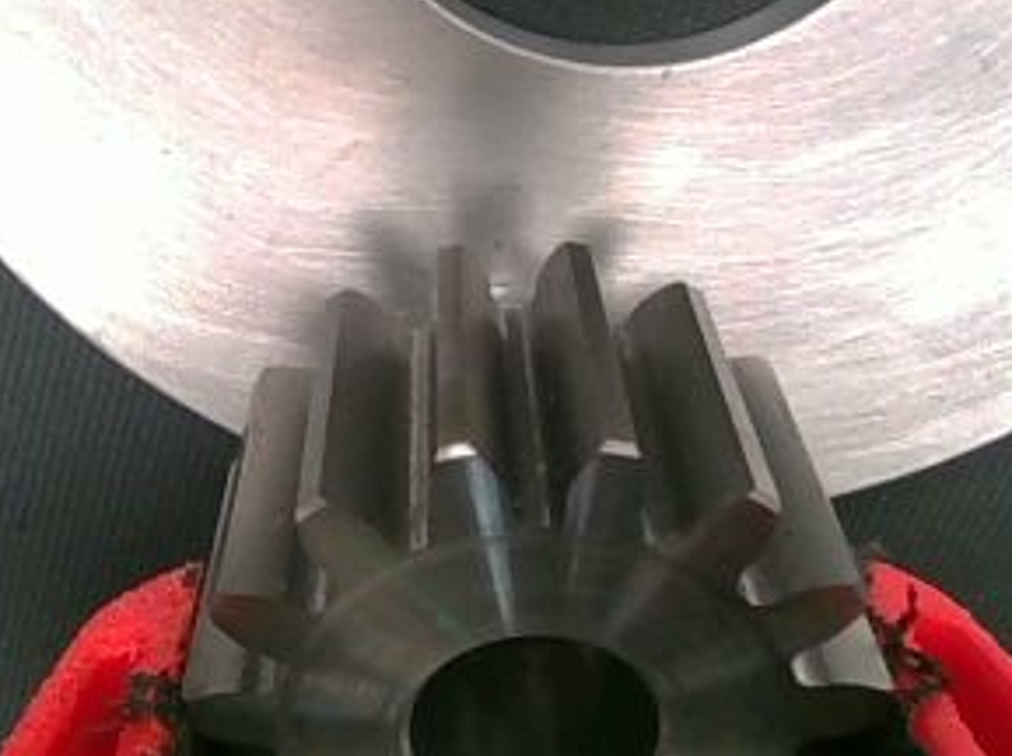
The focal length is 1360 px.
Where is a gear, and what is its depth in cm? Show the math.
Location: (534, 631)
Endpoints: (218, 737), (820, 488)
Size in pixels = √((820 − 218)² + (737 − 488)²) = 651 px
True size ≈ 3.9 cm
Depth = focal length × true size / size in pixels = 1360 × 3.9 / 651 = 8.1 cm
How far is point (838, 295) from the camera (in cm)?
12.0
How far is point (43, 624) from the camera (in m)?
0.144
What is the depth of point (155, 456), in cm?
13.4
